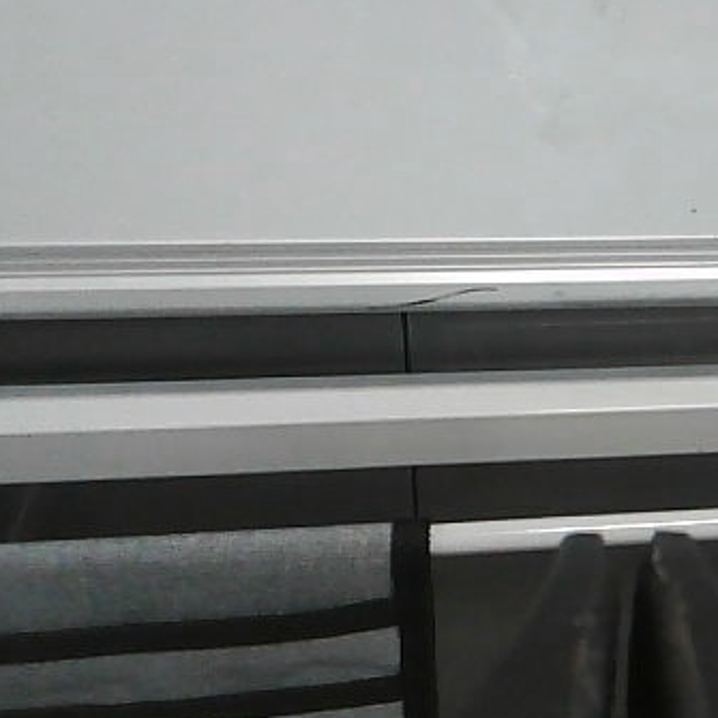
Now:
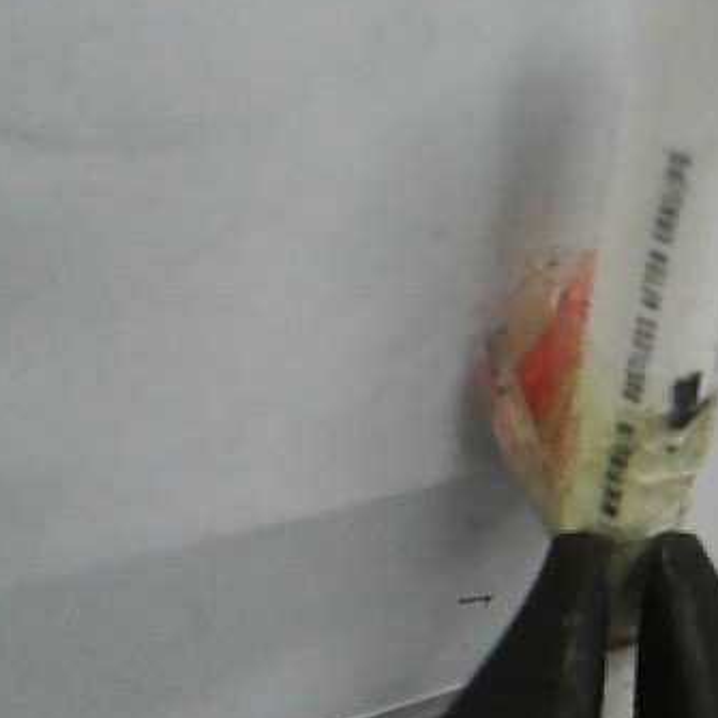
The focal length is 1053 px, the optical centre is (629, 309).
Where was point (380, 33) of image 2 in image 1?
out of view
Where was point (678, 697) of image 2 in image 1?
on the gripper
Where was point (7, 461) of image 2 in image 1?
out of view
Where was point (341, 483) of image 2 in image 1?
out of view
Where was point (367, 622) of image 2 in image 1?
out of view
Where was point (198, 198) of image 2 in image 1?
out of view
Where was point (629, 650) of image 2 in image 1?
on the gripper
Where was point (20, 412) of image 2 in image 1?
out of view
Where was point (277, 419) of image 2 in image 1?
out of view
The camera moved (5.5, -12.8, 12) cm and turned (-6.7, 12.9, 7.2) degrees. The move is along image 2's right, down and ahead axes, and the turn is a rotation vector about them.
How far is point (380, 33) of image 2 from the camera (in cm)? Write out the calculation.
Same point in image 1: out of view, so can't triangulate
Depth ≈ 9.7 cm
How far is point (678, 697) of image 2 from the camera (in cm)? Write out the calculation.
Same point in image 1: it moves with the camera, so can't triangulate
Depth ≈ 8.3 cm
